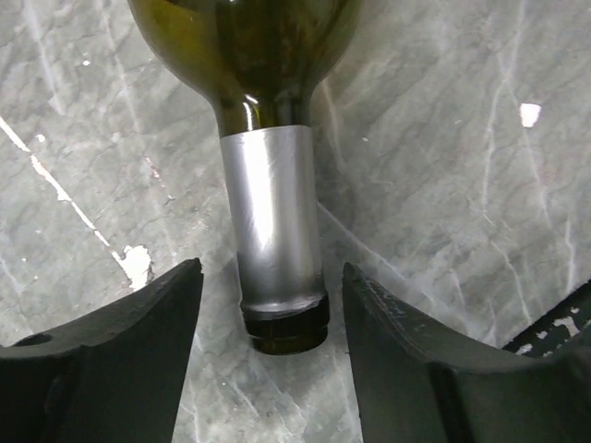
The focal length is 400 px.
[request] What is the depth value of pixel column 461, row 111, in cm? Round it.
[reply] 17 cm
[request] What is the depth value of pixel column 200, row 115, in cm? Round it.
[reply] 16 cm
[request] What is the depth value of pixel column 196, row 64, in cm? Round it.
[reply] 12 cm
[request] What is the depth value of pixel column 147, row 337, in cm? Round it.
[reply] 9 cm
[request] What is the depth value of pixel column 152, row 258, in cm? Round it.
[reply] 17 cm
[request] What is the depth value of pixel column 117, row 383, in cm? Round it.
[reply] 7 cm
